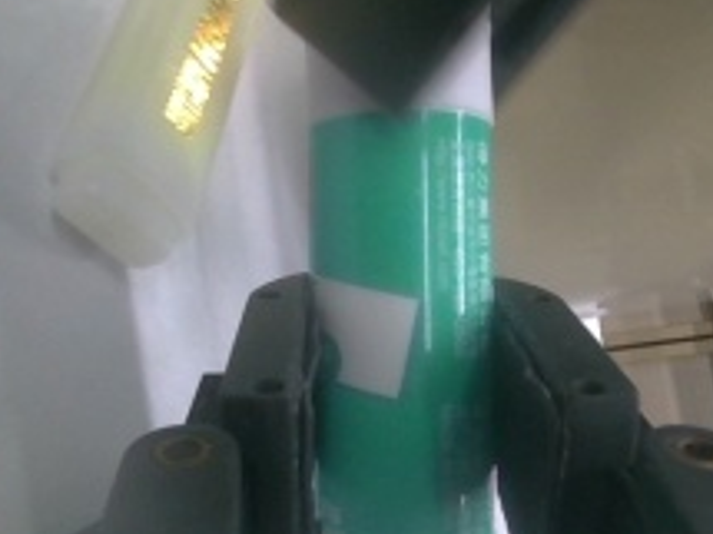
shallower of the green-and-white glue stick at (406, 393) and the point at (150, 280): green-and-white glue stick at (406, 393)
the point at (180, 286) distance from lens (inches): 5.4
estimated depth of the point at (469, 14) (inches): 2.6
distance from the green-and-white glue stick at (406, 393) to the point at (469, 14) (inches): 1.6
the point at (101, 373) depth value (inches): 4.6
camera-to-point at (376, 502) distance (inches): 3.3
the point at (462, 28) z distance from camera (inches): 2.6
